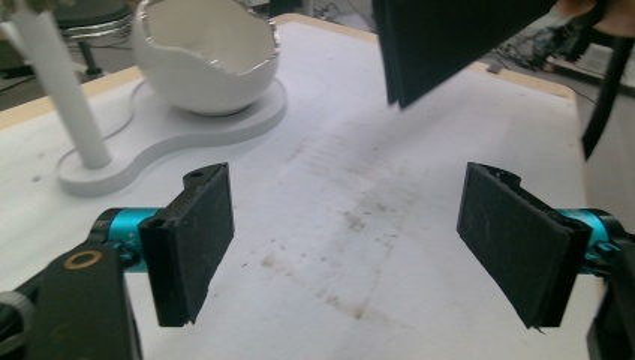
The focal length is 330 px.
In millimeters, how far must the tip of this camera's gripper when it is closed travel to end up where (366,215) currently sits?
158

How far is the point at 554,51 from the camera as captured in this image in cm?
232.1

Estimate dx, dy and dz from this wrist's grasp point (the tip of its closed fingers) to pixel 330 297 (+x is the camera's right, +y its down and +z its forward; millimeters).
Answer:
(-2, 68, 96)

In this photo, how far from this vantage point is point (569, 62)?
2249mm

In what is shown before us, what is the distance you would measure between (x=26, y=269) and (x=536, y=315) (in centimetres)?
27.0

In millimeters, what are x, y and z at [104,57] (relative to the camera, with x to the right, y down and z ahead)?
(-1218, -697, 1838)

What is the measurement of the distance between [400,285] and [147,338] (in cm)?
15.8

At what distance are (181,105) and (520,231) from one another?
298 mm

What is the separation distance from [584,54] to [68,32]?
2864 millimetres

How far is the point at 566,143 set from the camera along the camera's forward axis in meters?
0.385

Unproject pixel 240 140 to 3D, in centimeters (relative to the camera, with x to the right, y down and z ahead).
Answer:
(-7.7, -4.0, 32.5)

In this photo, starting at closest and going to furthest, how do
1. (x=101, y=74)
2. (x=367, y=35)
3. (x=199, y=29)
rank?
(x=199, y=29), (x=367, y=35), (x=101, y=74)

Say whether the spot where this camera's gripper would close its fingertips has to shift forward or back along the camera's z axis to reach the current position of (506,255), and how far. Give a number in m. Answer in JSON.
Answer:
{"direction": "back", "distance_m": 0.029}

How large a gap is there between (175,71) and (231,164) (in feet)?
0.297

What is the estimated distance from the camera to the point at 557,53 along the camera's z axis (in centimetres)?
232.1

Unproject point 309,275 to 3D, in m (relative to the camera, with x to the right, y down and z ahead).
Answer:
(-0.006, 0.064, 0.220)

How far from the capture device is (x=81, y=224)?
0.234 meters

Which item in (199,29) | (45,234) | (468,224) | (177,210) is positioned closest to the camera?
(177,210)

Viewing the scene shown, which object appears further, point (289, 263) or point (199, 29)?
point (199, 29)

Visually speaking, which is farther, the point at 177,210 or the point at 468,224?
the point at 468,224

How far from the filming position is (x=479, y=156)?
0.345 metres

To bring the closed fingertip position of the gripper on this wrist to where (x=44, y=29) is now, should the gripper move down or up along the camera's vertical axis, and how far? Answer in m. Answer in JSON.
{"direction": "up", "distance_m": 0.099}

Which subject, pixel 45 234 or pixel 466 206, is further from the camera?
pixel 45 234

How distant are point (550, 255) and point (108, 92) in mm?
434

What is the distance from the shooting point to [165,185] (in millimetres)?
271

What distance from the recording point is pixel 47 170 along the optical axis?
0.272 metres

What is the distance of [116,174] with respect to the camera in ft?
0.847
